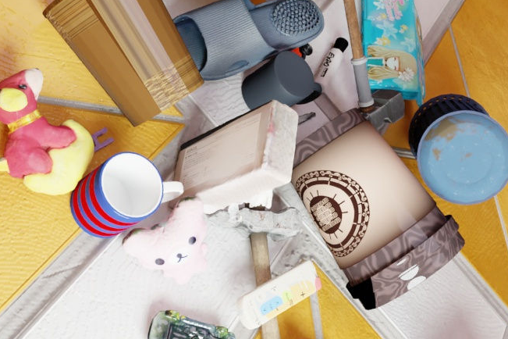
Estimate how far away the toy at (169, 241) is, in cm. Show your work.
Edges: (125, 252), (203, 204)
Actual size: about 10.4 cm
Apparent size = sqrt((203 - 125)^2 + (252 - 204)^2) = 92 px
Focal length: about 720 px
Depth = focal length * actual size / apparent size = 720 * 10.4 / 92 = 81.4 cm
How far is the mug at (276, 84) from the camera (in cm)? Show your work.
Edges: (246, 105), (310, 67)
Actual size: about 10.5 cm
Apparent size = sqrt((310 - 246)^2 + (105 - 67)^2) = 74 px
Depth = focal length * actual size / apparent size = 720 * 10.5 / 74 = 102.2 cm
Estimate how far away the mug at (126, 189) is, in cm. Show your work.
Edges: (76, 223), (156, 167)
Actual size: about 10.8 cm
Apparent size = sqrt((156 - 76)^2 + (223 - 167)^2) = 98 px
Depth = focal length * actual size / apparent size = 720 * 10.8 / 98 = 79.3 cm
